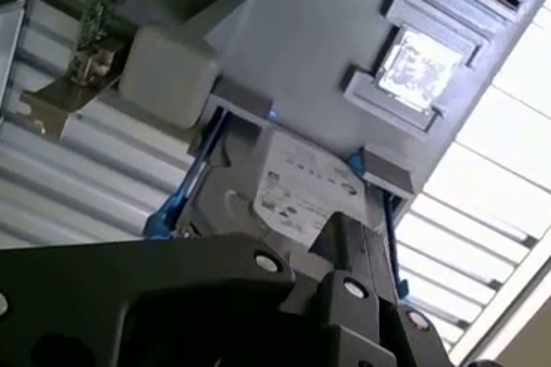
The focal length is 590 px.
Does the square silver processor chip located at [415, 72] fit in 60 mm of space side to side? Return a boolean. true
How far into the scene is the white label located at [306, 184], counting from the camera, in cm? about 30.6 cm
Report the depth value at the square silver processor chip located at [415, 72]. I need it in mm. about 325 mm
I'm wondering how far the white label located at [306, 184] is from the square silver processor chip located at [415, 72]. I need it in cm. about 9.0 cm
